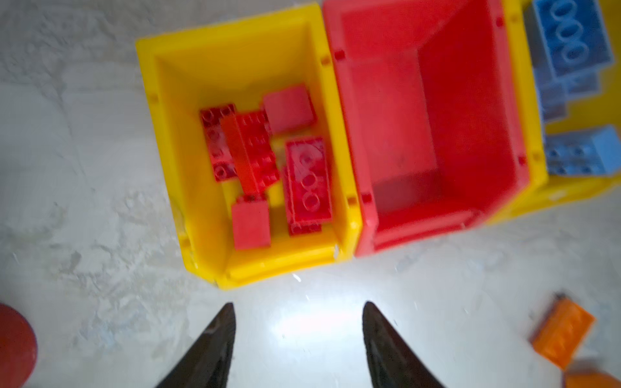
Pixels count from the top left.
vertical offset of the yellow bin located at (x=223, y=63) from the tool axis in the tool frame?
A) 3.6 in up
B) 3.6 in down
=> A
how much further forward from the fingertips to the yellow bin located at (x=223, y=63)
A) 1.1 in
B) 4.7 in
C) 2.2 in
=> B
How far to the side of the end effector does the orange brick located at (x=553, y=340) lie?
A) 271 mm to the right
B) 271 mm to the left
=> A
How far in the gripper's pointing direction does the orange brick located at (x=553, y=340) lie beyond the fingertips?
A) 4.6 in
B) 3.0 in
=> B
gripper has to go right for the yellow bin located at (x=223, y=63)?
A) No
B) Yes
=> A
